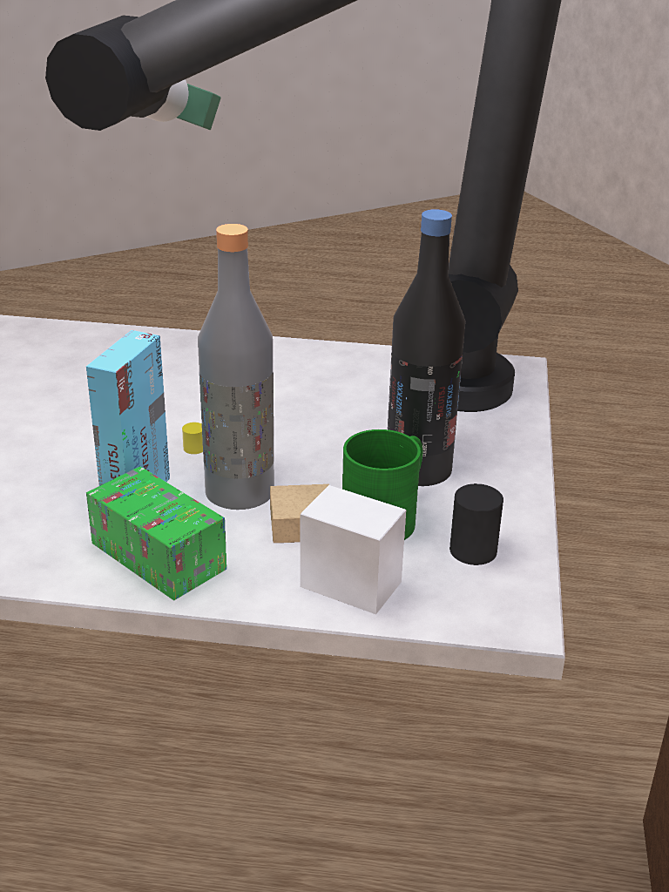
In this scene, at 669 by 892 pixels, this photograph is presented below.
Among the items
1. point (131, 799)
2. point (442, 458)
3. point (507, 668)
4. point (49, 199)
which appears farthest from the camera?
point (49, 199)

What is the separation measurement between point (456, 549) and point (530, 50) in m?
0.527

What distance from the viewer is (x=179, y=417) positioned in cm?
135.1

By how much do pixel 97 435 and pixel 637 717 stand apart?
1447 mm

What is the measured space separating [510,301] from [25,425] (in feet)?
1.980

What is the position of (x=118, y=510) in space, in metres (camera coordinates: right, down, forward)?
(-0.209, 0.062, 1.073)

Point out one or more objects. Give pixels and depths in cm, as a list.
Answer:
- cylinder (192,438): 127.0 cm
- box (158,531): 104.4 cm

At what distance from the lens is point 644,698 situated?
221.9 cm

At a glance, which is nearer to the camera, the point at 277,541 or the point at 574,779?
the point at 277,541

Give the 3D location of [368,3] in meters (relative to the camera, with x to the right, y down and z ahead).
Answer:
(0.125, -1.652, 4.147)

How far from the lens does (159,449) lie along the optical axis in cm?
119.7

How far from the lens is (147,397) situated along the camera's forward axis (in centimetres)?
114.5

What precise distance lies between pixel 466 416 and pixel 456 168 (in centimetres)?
353.5

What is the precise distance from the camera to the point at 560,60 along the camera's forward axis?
4.418 meters

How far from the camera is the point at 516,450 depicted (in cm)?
130.2

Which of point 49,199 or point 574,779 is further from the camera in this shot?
point 49,199

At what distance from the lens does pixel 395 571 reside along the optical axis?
1.061 m

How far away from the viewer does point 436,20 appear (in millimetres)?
4316
